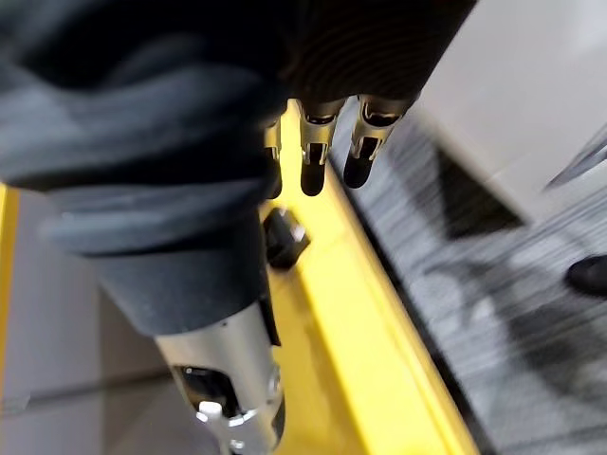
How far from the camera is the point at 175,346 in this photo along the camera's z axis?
0.229 feet

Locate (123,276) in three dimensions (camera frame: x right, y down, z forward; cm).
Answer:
(-3.5, 0.8, 5.9)

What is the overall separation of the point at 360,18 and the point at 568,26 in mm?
191

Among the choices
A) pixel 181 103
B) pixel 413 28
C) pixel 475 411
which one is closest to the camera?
pixel 181 103

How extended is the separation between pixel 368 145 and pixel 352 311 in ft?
1.260

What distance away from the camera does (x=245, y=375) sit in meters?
0.080

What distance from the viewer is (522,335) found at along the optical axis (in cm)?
48.8

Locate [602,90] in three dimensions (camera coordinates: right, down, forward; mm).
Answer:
(205, -98, 185)

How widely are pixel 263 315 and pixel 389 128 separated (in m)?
0.096

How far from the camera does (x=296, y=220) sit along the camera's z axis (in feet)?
1.875

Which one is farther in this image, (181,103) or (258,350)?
(258,350)

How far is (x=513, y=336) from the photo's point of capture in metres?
0.497

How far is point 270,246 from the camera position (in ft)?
1.825

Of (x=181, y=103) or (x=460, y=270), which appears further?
(x=460, y=270)

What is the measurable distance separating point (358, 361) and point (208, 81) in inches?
19.43

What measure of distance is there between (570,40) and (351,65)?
0.619ft

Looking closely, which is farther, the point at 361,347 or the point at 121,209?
the point at 361,347

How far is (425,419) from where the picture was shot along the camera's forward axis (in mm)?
407

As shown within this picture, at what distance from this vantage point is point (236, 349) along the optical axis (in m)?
0.074

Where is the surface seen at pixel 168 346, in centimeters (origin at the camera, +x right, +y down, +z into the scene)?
(-3.1, 2.7, 7.1)

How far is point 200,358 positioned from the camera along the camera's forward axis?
72 mm

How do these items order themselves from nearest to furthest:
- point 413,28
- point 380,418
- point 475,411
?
point 413,28
point 380,418
point 475,411

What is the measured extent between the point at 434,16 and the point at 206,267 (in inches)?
2.93
